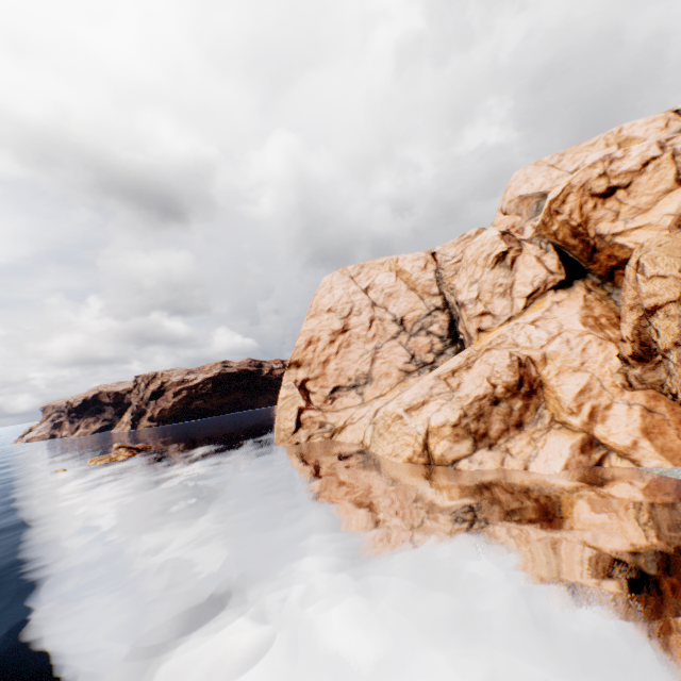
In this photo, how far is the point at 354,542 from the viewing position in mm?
17781

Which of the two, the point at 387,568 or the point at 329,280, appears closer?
the point at 387,568

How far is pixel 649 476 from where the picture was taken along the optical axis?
1995 centimetres

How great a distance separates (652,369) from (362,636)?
2622 cm

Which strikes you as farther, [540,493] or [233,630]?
[540,493]

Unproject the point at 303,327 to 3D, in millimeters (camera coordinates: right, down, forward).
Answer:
(-6607, -2394, 61281)

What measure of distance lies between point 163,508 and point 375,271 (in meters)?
48.0

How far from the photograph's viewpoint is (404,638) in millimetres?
11234

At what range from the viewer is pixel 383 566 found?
15.3 metres

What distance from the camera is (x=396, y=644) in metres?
11.1

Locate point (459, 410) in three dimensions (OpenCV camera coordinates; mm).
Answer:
(9865, 5795, 28312)

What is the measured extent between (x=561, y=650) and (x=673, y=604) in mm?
4364

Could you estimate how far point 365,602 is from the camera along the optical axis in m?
13.2

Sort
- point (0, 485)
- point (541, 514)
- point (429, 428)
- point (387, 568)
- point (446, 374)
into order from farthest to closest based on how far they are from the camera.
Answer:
point (0, 485) → point (446, 374) → point (429, 428) → point (541, 514) → point (387, 568)

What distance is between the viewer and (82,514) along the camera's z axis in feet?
95.6

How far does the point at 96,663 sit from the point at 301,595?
7507mm

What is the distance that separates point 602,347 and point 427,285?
2930 centimetres

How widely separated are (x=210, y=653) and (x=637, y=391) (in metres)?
29.8

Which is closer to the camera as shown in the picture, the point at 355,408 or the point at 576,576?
the point at 576,576

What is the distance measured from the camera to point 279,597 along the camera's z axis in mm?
14305

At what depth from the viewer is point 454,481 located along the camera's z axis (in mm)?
23656

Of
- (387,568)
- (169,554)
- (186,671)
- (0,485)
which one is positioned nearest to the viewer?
(186,671)

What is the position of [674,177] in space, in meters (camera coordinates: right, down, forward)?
(29.76, -14.57, 30.38)
